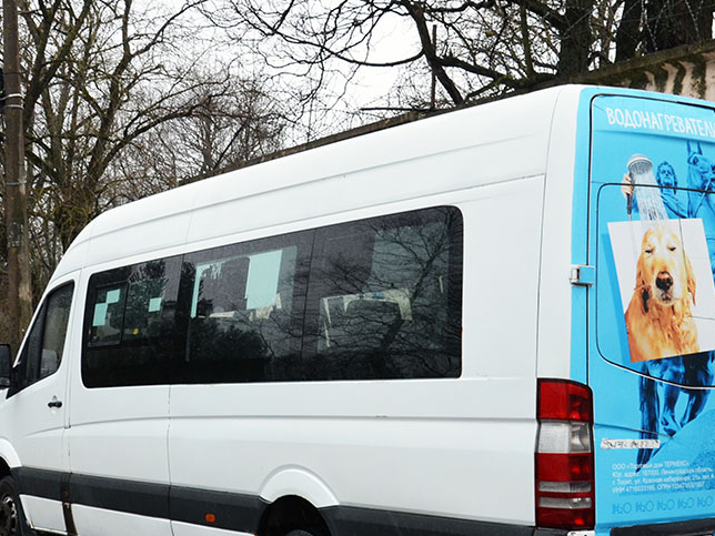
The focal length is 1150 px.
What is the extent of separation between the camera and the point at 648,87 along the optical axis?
708cm

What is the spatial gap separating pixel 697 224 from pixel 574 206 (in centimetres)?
65

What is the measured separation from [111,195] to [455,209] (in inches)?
639

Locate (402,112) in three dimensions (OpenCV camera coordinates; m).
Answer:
(0.51, -1.74, 13.08)

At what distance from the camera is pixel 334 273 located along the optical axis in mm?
5584

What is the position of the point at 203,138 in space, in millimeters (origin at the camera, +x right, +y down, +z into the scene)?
(-3382, -2851, 25676)

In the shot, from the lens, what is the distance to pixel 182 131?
2475 cm

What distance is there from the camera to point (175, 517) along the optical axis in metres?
6.54

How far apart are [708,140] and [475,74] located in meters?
10.5

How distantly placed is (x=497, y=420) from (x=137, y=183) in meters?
16.9

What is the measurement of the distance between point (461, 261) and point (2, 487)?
5.46 m

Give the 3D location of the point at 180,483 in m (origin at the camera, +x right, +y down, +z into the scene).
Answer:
(-1.01, 1.23, 6.53)

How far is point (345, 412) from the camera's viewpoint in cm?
532

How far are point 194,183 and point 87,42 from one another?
586 inches

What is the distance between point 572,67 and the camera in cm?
1262

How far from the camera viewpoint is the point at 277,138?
67.5 feet

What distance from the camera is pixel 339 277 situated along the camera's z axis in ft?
18.2

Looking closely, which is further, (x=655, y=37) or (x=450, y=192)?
(x=655, y=37)

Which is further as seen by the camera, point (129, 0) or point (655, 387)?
point (129, 0)

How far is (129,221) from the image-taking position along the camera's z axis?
302 inches

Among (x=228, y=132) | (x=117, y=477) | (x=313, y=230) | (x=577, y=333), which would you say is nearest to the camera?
(x=577, y=333)

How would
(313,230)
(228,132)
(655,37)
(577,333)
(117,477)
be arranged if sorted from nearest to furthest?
(577,333) → (313,230) → (117,477) → (655,37) → (228,132)

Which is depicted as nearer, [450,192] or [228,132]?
[450,192]
